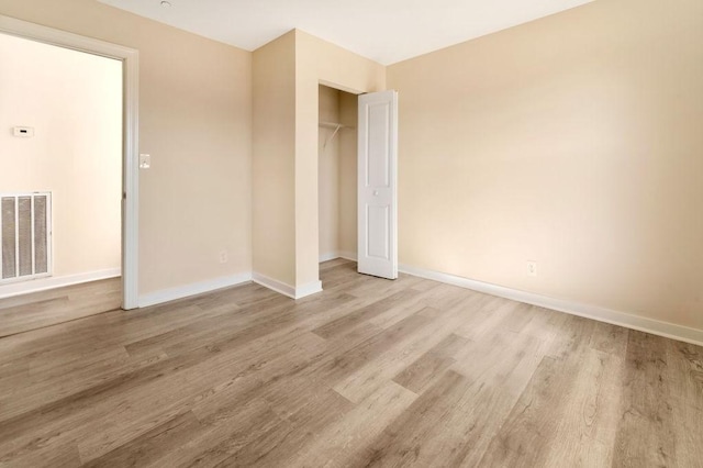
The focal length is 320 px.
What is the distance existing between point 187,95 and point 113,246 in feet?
6.83

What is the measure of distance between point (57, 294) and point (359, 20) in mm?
3884

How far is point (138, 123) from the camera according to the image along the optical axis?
2.77 metres

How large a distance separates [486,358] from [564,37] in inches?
105

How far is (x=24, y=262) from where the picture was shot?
3184 millimetres

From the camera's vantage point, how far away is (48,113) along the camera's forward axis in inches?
128

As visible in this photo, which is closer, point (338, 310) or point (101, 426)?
point (101, 426)

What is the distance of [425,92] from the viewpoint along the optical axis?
11.8 feet

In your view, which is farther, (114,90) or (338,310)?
(114,90)

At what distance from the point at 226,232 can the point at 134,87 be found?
1.52 m

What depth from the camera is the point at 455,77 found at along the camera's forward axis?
3354 mm

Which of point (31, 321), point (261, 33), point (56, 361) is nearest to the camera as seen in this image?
point (56, 361)

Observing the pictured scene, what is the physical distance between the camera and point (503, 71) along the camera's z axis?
3016 mm

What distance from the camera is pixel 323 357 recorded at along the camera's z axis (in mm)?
2053

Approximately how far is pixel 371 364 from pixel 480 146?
7.88 ft

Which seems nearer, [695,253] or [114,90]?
[695,253]

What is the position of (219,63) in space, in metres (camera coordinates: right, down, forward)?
(-1.34, -1.73, 3.25)

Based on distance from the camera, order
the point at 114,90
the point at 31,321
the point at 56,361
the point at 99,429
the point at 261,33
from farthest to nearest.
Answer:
the point at 114,90
the point at 261,33
the point at 31,321
the point at 56,361
the point at 99,429

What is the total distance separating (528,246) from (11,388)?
377cm

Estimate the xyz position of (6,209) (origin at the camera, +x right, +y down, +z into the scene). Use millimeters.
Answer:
(-3320, -238, 3082)

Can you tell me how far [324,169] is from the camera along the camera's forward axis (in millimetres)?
4715

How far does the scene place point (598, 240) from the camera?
2604mm

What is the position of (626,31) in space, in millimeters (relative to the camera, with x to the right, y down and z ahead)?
(2061, -1518, 2402)
